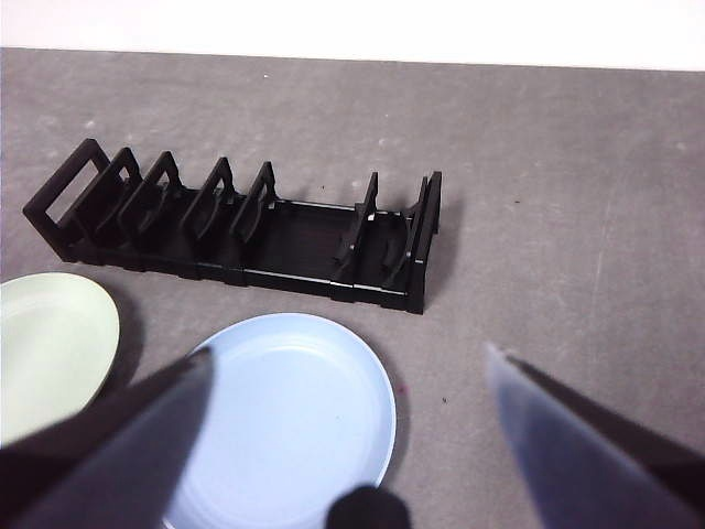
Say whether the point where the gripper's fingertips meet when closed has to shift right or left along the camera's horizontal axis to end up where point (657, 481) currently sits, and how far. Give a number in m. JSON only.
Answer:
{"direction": "right", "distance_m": 0.044}

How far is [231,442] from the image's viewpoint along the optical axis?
405 mm

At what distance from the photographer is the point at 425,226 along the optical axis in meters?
0.44

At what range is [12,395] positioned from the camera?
446 mm

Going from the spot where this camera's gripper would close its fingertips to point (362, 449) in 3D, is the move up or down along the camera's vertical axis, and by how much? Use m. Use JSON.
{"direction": "down", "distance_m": 0.122}

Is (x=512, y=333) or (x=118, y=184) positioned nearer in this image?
(x=512, y=333)

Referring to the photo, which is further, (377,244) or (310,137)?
(310,137)

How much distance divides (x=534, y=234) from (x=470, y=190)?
9.1cm

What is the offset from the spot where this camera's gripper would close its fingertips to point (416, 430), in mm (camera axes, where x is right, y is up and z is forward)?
(45, -109, 267)

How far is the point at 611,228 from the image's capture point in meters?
0.51

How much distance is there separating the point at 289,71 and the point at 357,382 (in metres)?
0.52

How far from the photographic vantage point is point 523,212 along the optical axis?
0.54 meters

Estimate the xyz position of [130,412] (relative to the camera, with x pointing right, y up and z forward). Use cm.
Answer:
(-4.1, -2.7, 9.0)

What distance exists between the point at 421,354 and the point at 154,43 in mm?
692

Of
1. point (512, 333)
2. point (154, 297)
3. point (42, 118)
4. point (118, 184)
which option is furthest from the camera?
point (42, 118)

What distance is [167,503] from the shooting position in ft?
0.35

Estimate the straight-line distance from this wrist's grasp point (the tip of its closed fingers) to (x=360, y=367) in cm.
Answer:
31.2

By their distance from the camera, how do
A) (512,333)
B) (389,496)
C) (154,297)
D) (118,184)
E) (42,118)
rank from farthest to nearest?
(42,118) → (118,184) → (154,297) → (512,333) → (389,496)

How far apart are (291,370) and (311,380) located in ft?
0.07

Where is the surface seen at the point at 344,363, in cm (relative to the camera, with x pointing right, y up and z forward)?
(-1.5, -9.0, 44.2)

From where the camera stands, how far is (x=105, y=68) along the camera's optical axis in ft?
2.60

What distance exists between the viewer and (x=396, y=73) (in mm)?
727

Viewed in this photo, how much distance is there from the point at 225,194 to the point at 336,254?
0.15m

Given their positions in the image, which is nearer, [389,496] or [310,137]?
[389,496]

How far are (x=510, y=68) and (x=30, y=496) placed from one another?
758mm

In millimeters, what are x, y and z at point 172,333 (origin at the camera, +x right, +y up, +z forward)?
(-181, -68, 476)

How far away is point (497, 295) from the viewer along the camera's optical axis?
47.5cm
